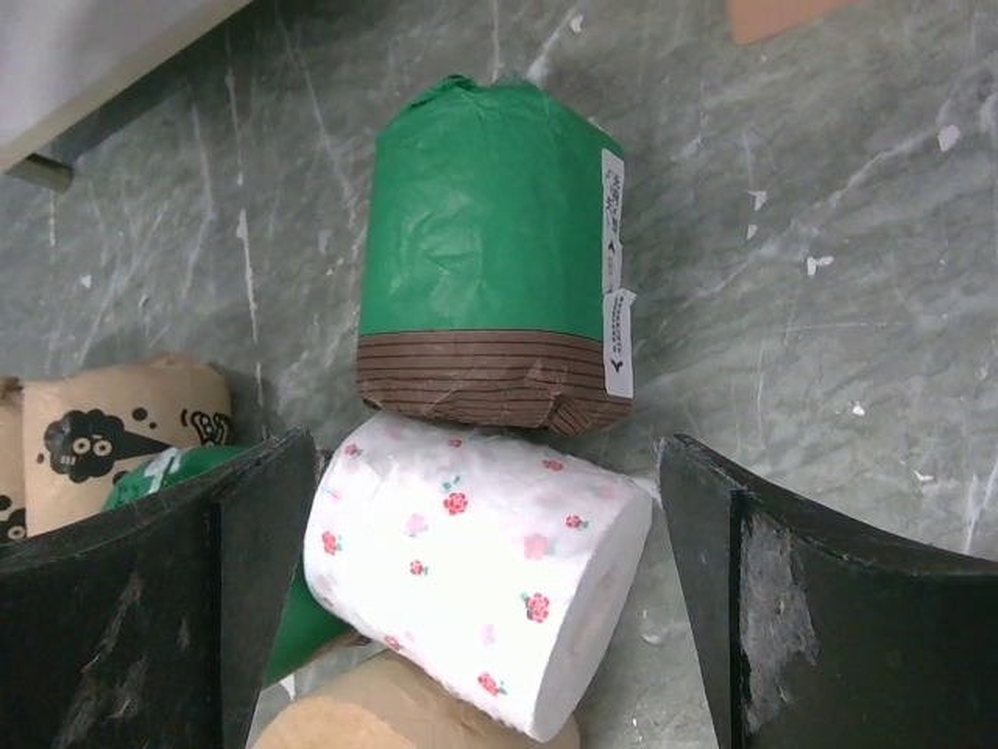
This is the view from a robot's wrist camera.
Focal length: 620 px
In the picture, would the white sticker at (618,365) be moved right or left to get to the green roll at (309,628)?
left
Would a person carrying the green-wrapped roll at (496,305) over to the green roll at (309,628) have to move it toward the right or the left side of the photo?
left
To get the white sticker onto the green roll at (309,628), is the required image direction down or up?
down
